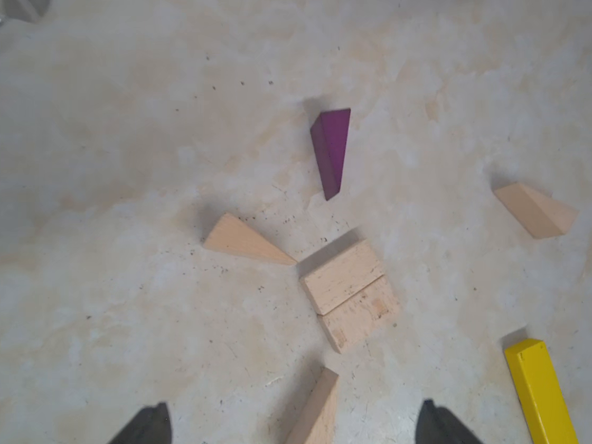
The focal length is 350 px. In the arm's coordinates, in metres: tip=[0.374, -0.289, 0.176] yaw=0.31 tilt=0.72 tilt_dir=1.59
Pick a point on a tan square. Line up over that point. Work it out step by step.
Tan square: at (348, 294)
Where the gripper would land: (225, 340)
Gap right in the image ≈ 0.087 m
Gap up in the image ≈ 0.029 m
Image right, in the arm's axes = (cos(yaw), sin(yaw)) = (cos(0.31), sin(0.31)) = (0.952, 0.305)
Image up, in the arm's axes = (-sin(yaw), cos(yaw)) = (-0.305, 0.952)
Move = gap right · image right + gap up · image up = 0.087 · (0.952, 0.305) + 0.029 · (-0.305, 0.952) = (0.074, 0.054) m
New position = tip + move = (0.374, -0.289) + (0.074, 0.054) = (0.448, -0.235) m
Length of the move = √(0.074² + 0.054²) = 0.092 m
Lined up to begin with (within 0.02 m)? 0.092 ≥ 0.02, so no
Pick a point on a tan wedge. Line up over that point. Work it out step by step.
Tan wedge: at (310, 424)
Where the gripper would land: (225, 340)
Gap right in the image ≈ 0.053 m
Gap up in the image ≈ -0.046 m
Image right, in the arm's axes = (cos(yaw), sin(yaw)) = (cos(0.31), sin(0.31)) = (0.952, 0.305)
Image up, in the arm's axes = (-sin(yaw), cos(yaw)) = (-0.305, 0.952)
Move = gap right · image right + gap up · image up = 0.053 · (0.952, 0.305) + (-0.046) · (-0.305, 0.952) = (0.064, -0.028) m
New position = tip + move = (0.374, -0.289) + (0.064, -0.028) = (0.438, -0.317) m
Length of the move = √(0.064² + (-0.028)²) = 0.070 m
Lined up to begin with (within 0.02 m)? 0.070 ≥ 0.02, so no
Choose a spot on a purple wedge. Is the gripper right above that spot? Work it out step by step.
Purple wedge: at (332, 149)
Where the gripper would land: (225, 340)
Gap right in the image ≈ 0.072 m
Gap up in the image ≈ 0.125 m
Image right, in the arm's axes = (cos(yaw), sin(yaw)) = (cos(0.31), sin(0.31)) = (0.952, 0.305)
Image up, in the arm's axes = (-sin(yaw), cos(yaw)) = (-0.305, 0.952)
Move = gap right · image right + gap up · image up = 0.072 · (0.952, 0.305) + 0.125 · (-0.305, 0.952) = (0.030, 0.141) m
New position = tip + move = (0.374, -0.289) + (0.030, 0.141) = (0.404, -0.148) m
Length of the move = √(0.030² + 0.141²) = 0.144 m
Lined up (within 0.02 m)? 0.144 ≥ 0.02, so no
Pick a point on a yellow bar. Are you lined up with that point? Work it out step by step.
Yellow bar: at (544, 403)
Where the gripper would land: (225, 340)
Gap right in the image ≈ 0.249 m
Gap up in the image ≈ -0.049 m
Image right, in the arm's axes = (cos(yaw), sin(yaw)) = (cos(0.31), sin(0.31)) = (0.952, 0.305)
Image up, in the arm's axes = (-sin(yaw), cos(yaw)) = (-0.305, 0.952)
Move = gap right · image right + gap up · image up = 0.249 · (0.952, 0.305) + (-0.049) · (-0.305, 0.952) = (0.252, 0.029) m
New position = tip + move = (0.374, -0.289) + (0.252, 0.029) = (0.626, -0.260) m
Length of the move = √(0.252² + 0.029²) = 0.254 m
Lined up (within 0.02 m)? 0.254 ≥ 0.02, so no
